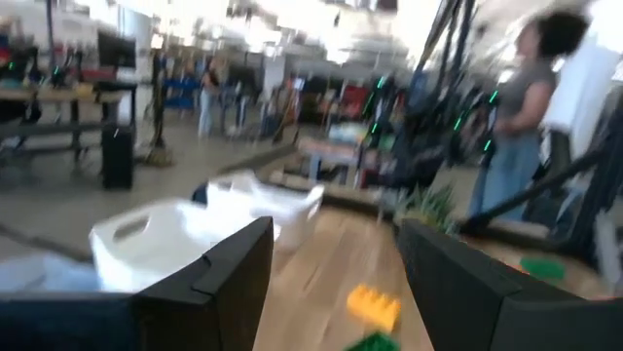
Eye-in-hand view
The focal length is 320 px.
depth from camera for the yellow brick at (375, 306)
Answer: 0.4 m
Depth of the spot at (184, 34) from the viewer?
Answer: 5.0 m
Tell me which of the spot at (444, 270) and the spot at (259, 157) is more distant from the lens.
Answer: the spot at (259, 157)
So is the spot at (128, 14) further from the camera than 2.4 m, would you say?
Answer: yes
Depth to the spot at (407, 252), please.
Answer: 0.1 m
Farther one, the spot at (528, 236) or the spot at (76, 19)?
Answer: the spot at (76, 19)
